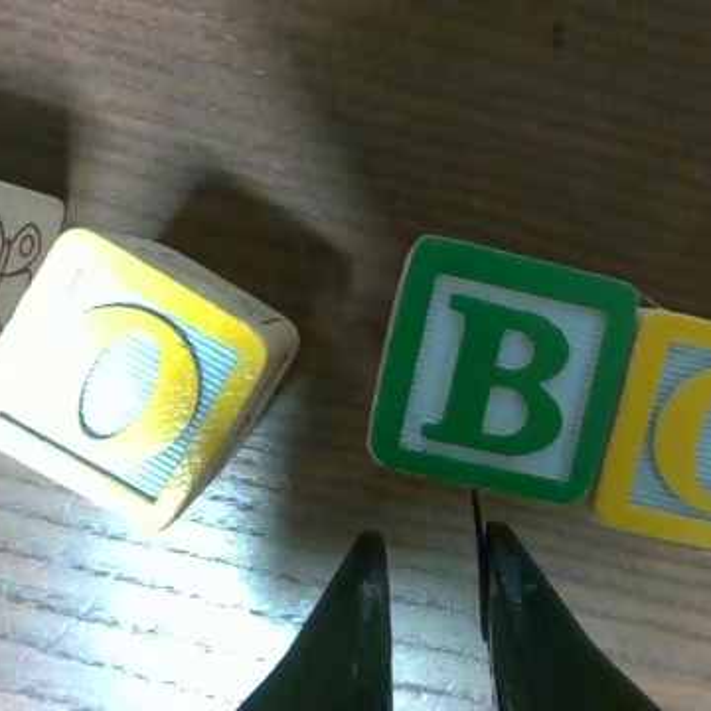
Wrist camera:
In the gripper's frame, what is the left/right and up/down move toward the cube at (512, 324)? right by 1.2 cm; up by 4.0 cm
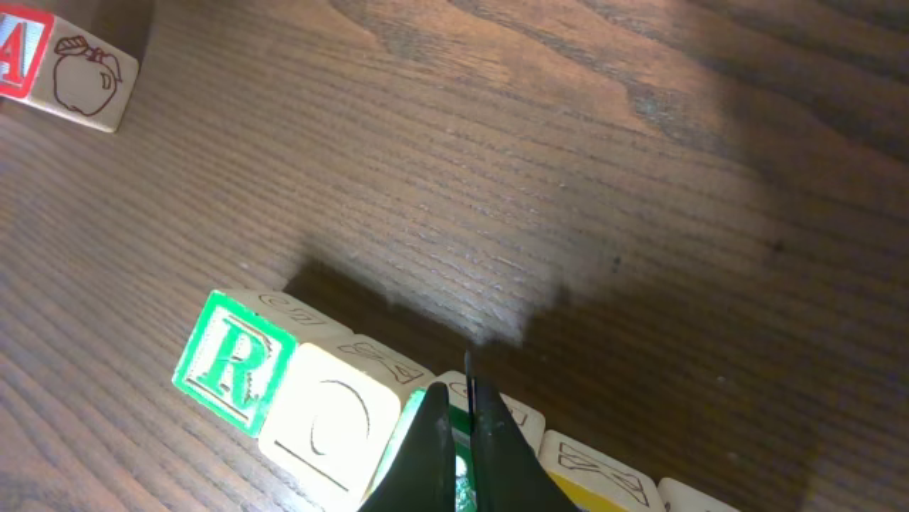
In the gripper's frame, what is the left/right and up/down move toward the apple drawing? left by 12.7 cm; up by 6.3 cm
